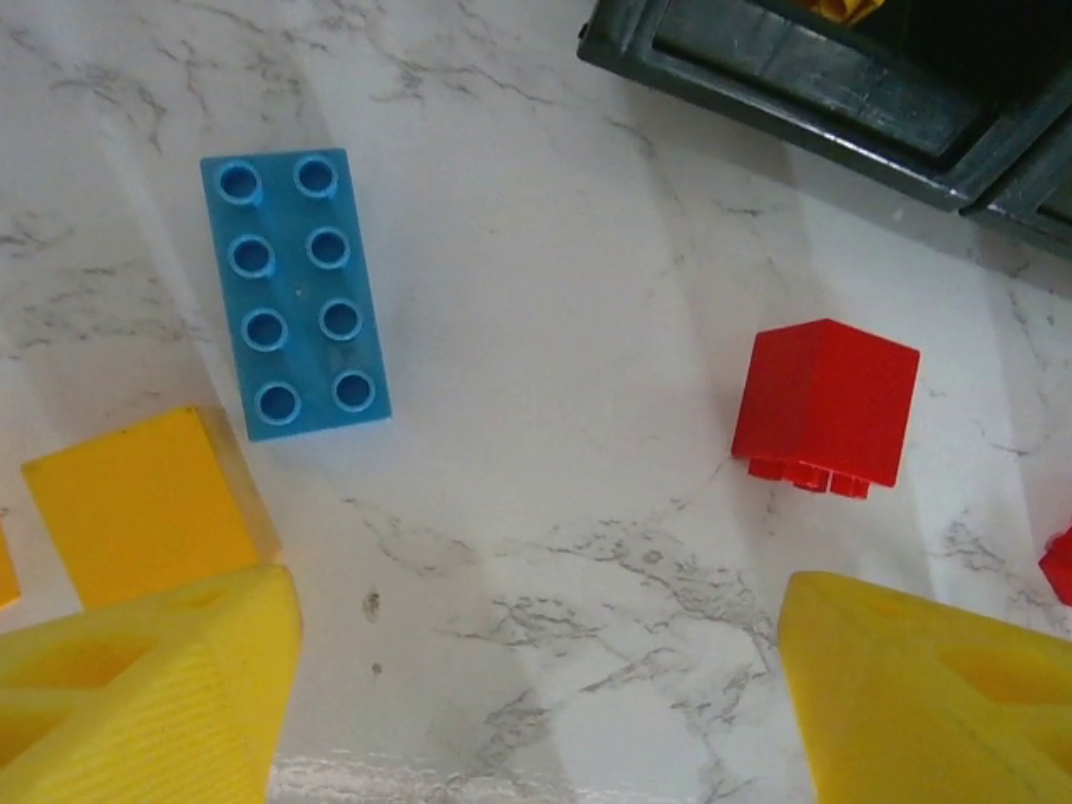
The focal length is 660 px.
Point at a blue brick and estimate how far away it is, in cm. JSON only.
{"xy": [297, 293], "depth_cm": 14.4}
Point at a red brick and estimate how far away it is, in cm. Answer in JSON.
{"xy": [826, 406], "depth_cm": 16.9}
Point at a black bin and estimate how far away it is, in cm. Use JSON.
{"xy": [788, 76], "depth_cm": 16.3}
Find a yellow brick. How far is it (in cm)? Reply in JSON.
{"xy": [141, 511], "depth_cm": 12.6}
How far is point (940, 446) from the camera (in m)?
0.217
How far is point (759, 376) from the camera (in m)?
0.192
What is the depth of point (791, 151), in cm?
20.4
